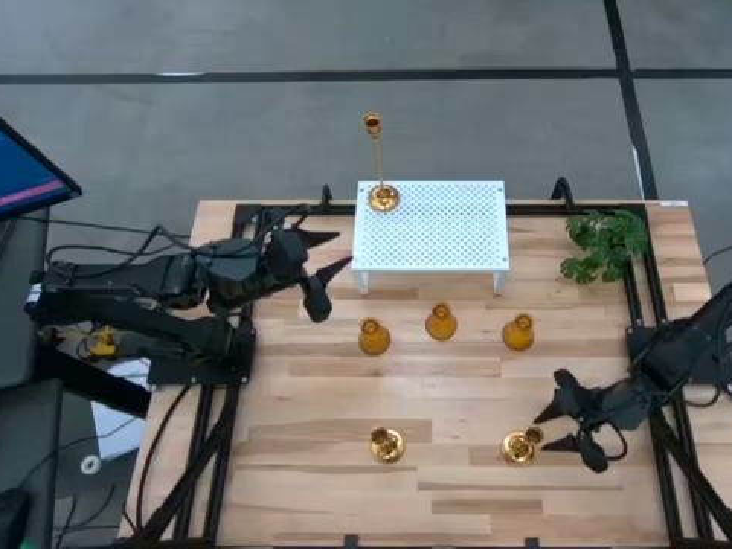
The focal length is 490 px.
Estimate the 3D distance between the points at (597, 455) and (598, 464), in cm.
1.5
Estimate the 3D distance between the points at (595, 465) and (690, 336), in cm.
25.6
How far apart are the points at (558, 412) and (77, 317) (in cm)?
84.5
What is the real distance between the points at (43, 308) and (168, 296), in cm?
23.9
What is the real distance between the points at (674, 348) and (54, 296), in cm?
96.1
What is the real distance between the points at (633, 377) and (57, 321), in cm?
93.5
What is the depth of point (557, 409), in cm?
89.3
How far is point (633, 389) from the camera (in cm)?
73.9
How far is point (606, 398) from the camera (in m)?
0.822
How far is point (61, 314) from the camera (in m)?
0.779
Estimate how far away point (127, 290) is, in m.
0.665
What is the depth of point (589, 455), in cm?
78.5
